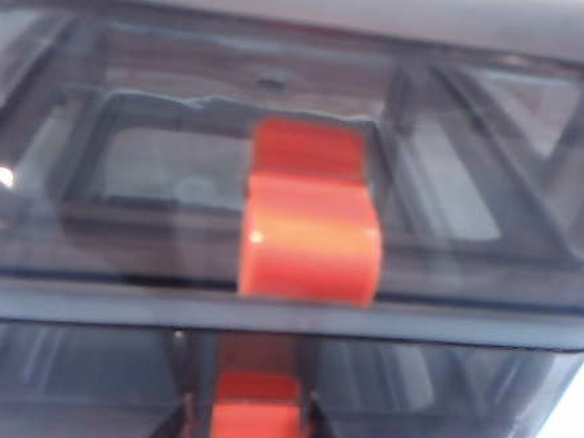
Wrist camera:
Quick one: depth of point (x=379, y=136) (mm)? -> 81 millimetres
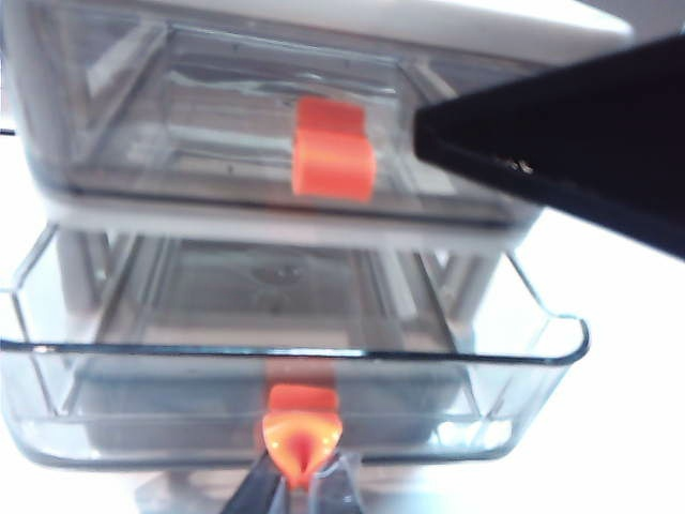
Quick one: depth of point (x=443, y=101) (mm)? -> 98 millimetres
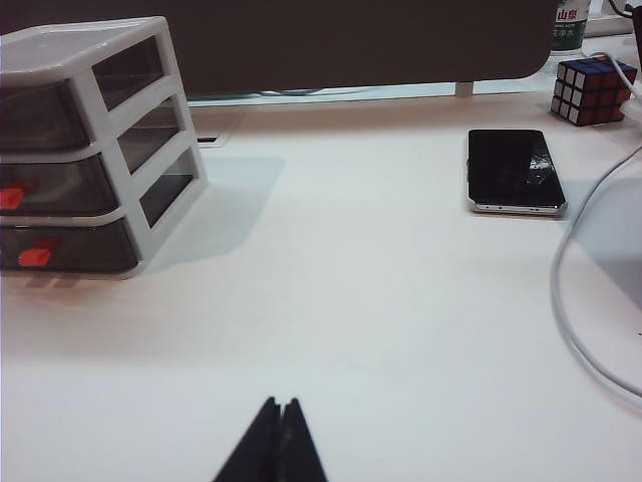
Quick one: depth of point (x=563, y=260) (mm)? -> 332 millimetres
